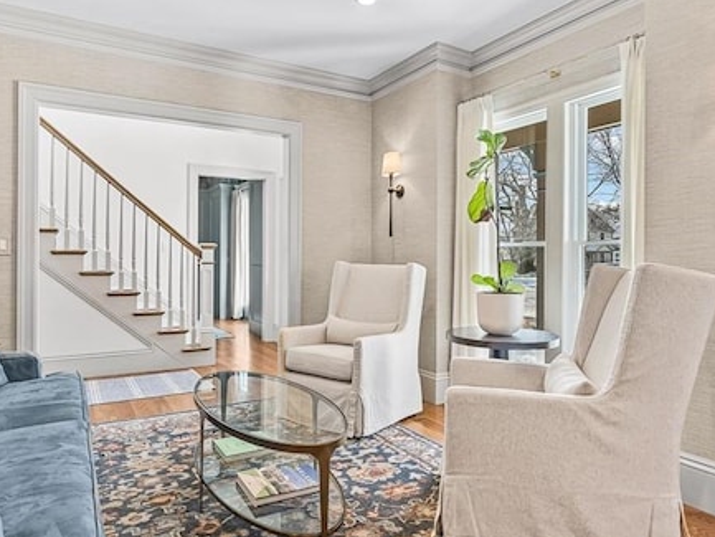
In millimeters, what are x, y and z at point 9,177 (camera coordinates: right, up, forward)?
(-2407, 627, 3351)

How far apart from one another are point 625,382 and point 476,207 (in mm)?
1680

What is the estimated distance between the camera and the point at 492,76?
13.1 feet

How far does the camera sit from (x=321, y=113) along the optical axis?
456 cm

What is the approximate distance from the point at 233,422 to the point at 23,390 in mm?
1099

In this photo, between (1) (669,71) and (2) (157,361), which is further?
(2) (157,361)

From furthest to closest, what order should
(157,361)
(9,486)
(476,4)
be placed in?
(157,361) → (476,4) → (9,486)

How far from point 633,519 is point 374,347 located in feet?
5.38

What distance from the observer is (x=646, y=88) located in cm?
267

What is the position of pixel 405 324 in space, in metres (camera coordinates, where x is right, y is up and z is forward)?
(0.32, -0.38, 3.56)

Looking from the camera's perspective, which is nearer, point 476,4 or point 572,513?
point 572,513

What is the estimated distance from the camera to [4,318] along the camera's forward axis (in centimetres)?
335

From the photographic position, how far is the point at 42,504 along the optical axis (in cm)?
132

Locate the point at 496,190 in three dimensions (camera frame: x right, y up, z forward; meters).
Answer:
(1.04, 0.59, 3.95)

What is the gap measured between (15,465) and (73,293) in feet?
11.9

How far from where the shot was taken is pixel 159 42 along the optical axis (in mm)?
3753

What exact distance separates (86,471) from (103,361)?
3380mm

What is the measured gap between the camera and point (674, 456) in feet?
6.13

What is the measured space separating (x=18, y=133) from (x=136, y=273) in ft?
7.41

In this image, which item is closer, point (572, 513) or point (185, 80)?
point (572, 513)

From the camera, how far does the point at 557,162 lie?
3.54m

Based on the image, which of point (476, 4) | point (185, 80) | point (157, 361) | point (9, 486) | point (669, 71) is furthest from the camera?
point (157, 361)

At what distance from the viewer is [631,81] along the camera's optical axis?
288 centimetres
